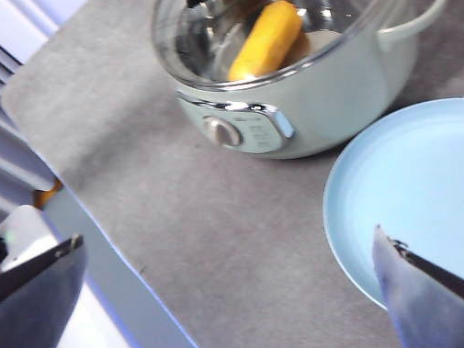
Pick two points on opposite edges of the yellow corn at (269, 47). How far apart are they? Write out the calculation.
Physical span: about 4.5 cm
Opposite edges: (248, 35), (286, 56)
Apparent span = sqrt((286 - 248)^2 + (56 - 35)^2) = 43 px
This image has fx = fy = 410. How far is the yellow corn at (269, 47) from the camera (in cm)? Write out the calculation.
Depth = focal length * physical span / apparent span = 410 * 4.5 / 43 = 42.9 cm
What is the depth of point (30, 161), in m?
1.584
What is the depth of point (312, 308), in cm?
35.9
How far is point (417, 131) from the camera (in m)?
0.384
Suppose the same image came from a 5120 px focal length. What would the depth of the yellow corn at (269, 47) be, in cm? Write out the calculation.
Depth = focal length * physical span / apparent span = 5120 * 4.5 / 43 = 535.8 cm
